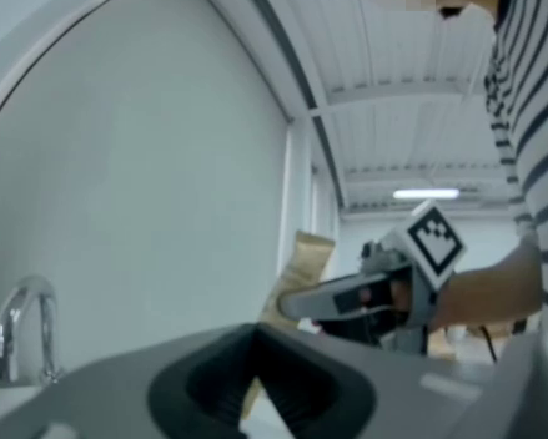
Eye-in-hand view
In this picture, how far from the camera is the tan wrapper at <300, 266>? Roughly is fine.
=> 19 cm.
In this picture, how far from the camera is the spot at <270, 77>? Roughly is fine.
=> 134 cm.
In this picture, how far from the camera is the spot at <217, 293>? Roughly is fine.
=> 75 cm.
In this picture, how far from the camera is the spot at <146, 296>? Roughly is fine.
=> 45 cm.
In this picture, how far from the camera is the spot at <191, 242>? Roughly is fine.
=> 64 cm.
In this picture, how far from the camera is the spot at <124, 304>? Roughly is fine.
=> 38 cm.
